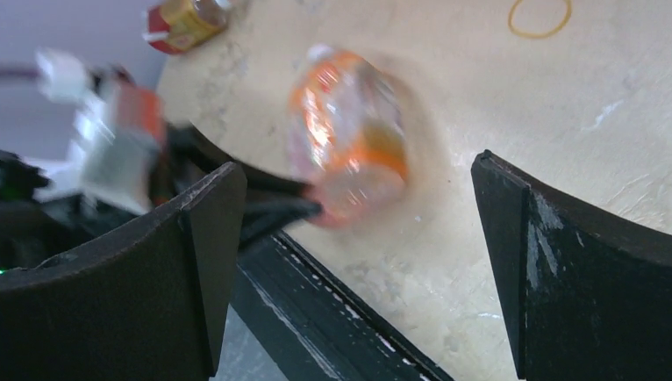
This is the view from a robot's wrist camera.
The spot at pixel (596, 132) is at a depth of 11.0 inches.
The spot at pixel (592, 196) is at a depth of 10.5 inches.
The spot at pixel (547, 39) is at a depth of 12.8 inches.
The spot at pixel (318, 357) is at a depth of 14.2 inches.
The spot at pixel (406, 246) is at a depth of 13.5 inches.
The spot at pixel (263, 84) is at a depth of 22.2 inches.
